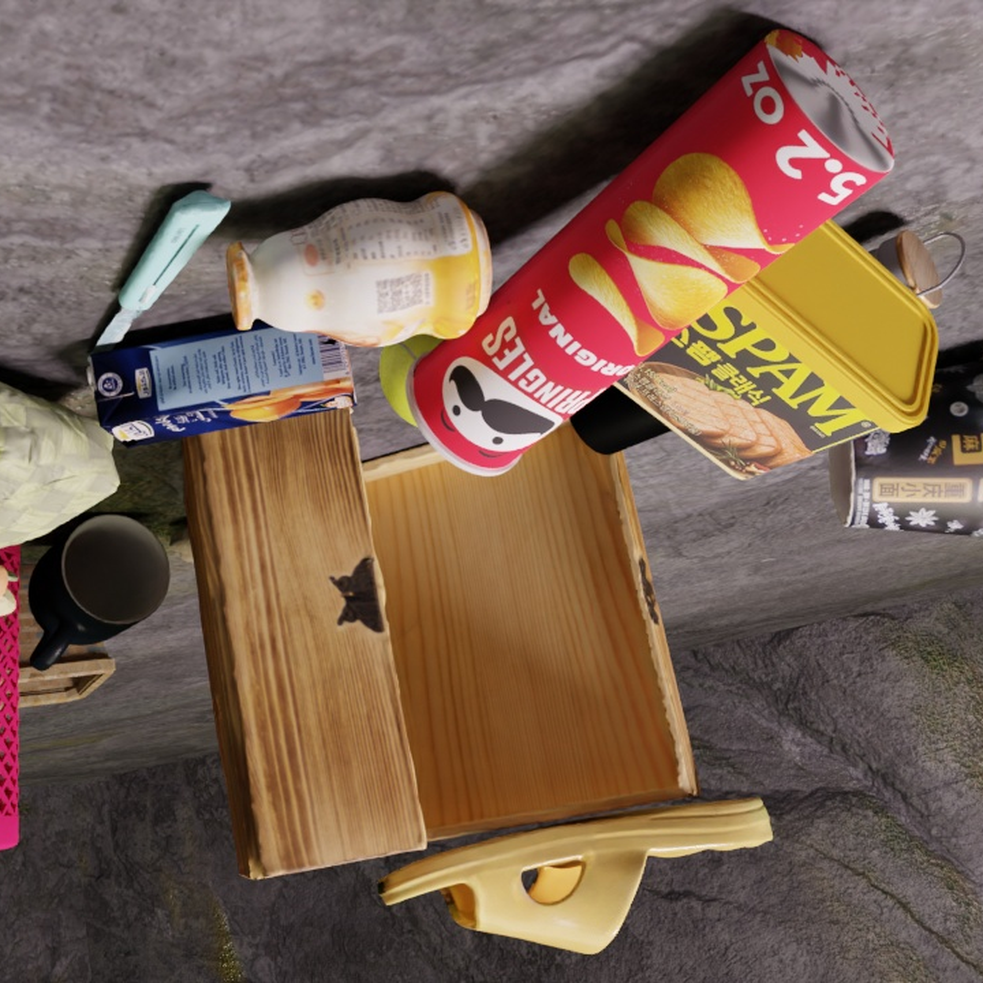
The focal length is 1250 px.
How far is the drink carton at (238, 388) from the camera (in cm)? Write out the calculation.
Opposite edges: (94, 397), (345, 351)
Real span across the view ≈ 13.3 cm
Apparent span = √((345 − 94)² + (397 − 351)²) = 255 px
Distance from the camera = focal length × real span ÷ apparent span = 1250 × 13.3 ÷ 255 = 65.2 cm
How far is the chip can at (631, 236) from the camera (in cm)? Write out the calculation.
Opposite edges: (446, 457), (852, 79)
Real span across the view ≈ 23.4 cm
Apparent span = √((852 − 446)² + (457 − 79)²) = 555 px
Distance from the camera = focal length × real span ÷ apparent span = 1250 × 23.4 ÷ 555 = 52.7 cm
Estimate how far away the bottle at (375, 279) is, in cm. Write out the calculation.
Opposite edges: (229, 286), (491, 261)
Real span across the view ≈ 11.1 cm
Apparent span = √((491 − 229)² + (286 − 261)²) = 263 px
Distance from the camera = focal length × real span ÷ apparent span = 1250 × 11.1 ÷ 263 = 52.8 cm
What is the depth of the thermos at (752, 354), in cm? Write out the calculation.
Opposite edges: (604, 454), (907, 226)
Real span across the view ≈ 21.1 cm
Apparent span = √((907 − 604)² + (454 − 226)²) = 379 px
Distance from the camera = focal length × real span ÷ apparent span = 1250 × 21.1 ÷ 379 = 69.6 cm
